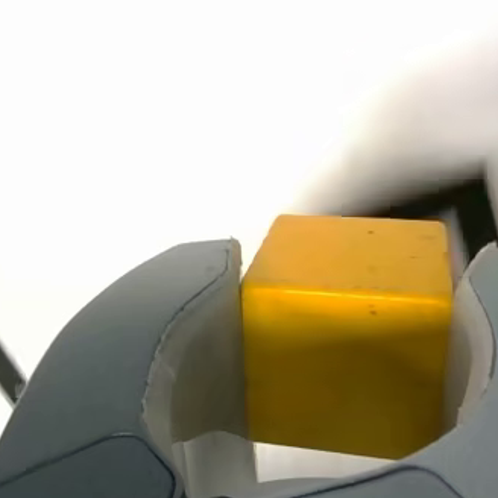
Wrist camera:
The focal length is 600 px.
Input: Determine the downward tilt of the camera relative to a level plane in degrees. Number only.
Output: 66
